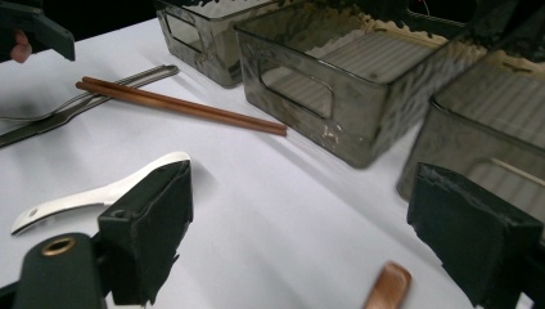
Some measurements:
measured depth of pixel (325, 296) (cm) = 16
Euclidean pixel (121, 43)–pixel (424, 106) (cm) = 44
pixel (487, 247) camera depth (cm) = 6
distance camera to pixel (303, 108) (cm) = 23
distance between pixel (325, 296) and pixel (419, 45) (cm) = 34
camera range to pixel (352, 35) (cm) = 38
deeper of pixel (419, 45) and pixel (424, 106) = pixel (419, 45)
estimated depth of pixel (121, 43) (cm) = 43
